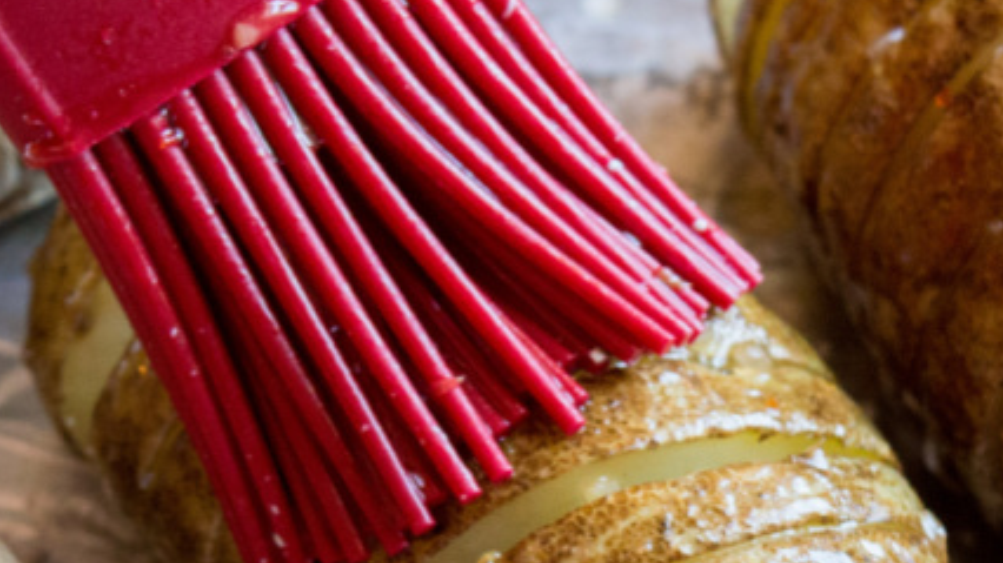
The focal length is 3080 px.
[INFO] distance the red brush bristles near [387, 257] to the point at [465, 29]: 0.020 m
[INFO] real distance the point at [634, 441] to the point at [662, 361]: 0.009 m
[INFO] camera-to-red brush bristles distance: 0.248 m
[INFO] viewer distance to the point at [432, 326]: 0.248 m
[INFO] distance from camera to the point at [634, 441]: 0.245 m
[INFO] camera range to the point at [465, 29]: 0.253 m
